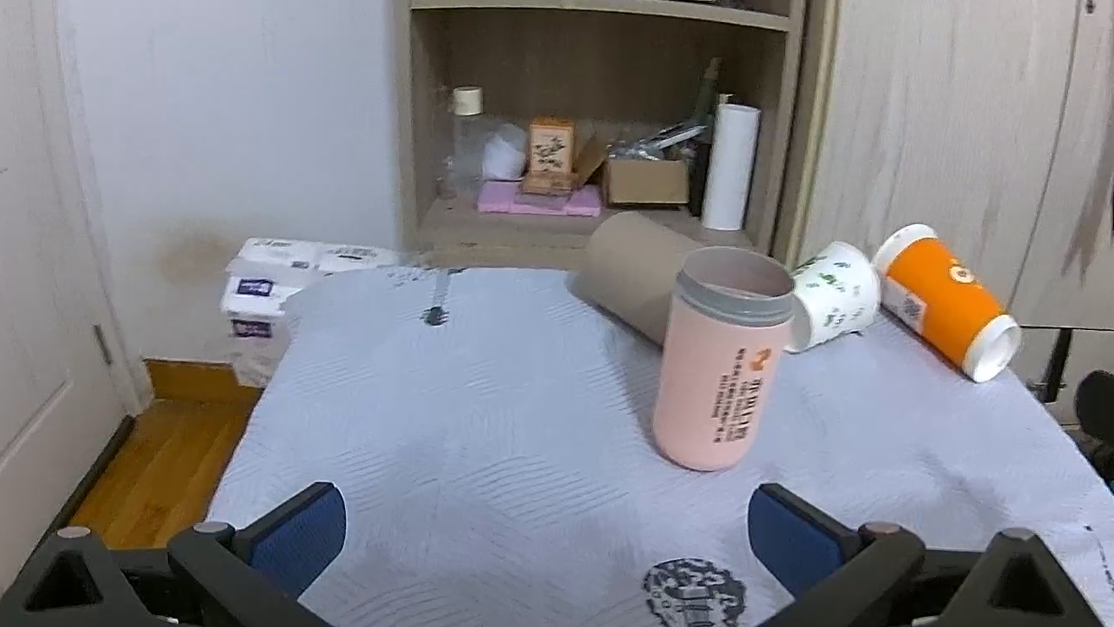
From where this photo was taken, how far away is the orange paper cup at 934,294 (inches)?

Roughly 17.5 in

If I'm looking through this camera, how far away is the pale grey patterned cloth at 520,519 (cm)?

Roughly 30.6 cm

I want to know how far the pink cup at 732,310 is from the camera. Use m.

Roughly 0.280 m

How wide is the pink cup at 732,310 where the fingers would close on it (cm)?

Roughly 5.7 cm

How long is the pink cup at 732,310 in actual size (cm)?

Roughly 11.9 cm

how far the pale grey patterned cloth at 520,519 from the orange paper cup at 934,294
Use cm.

Roughly 38.0 cm

